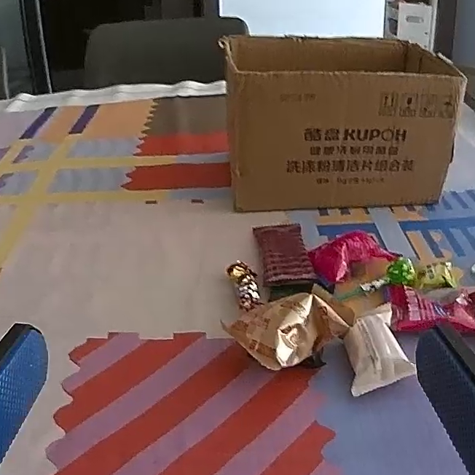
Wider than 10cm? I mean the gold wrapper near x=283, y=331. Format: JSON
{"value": false}
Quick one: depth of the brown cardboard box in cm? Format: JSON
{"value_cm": 40.8}
